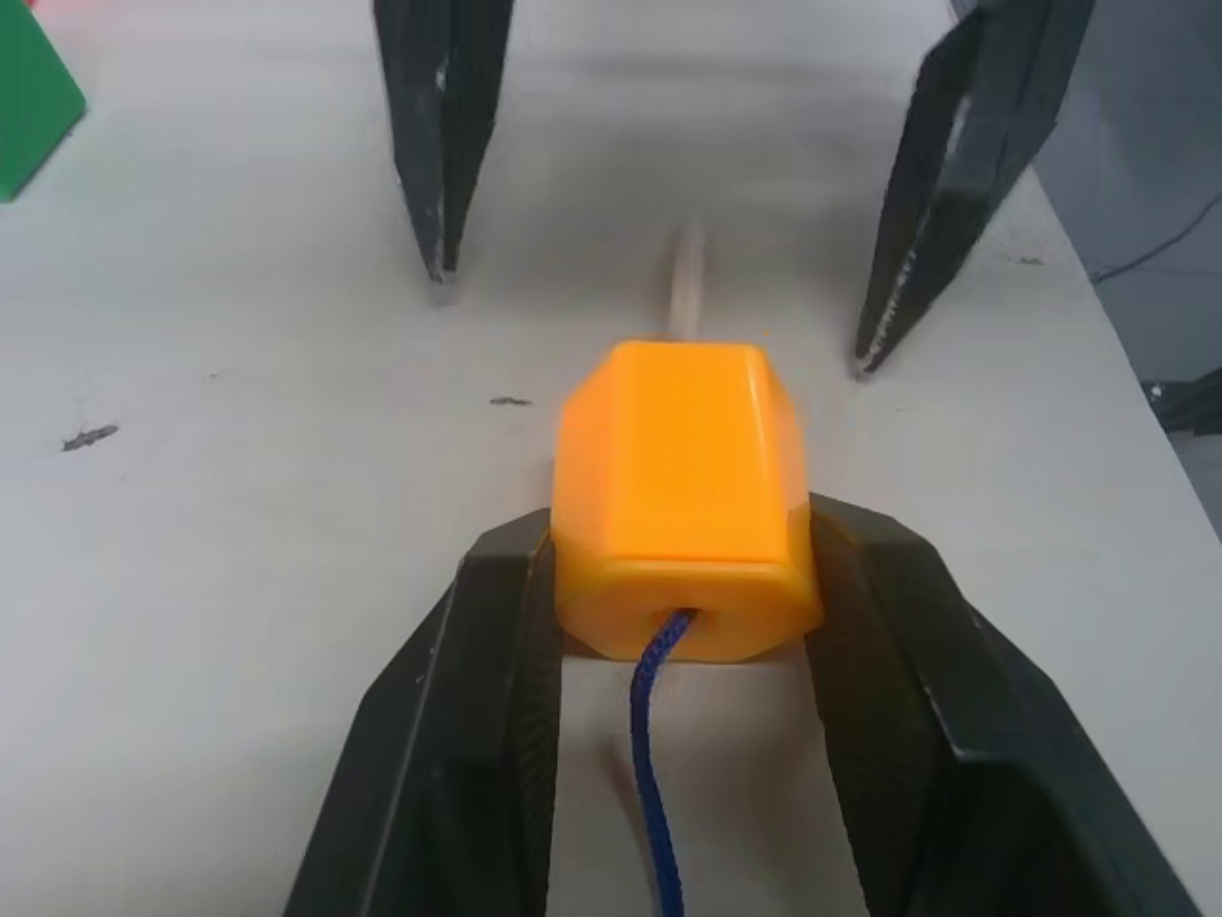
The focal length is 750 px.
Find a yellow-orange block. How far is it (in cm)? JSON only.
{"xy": [680, 505], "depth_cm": 7.9}
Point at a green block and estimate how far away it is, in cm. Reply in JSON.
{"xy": [41, 96], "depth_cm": 14.0}
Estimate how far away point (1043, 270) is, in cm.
13.5
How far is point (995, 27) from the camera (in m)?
0.091
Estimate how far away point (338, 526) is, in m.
0.105
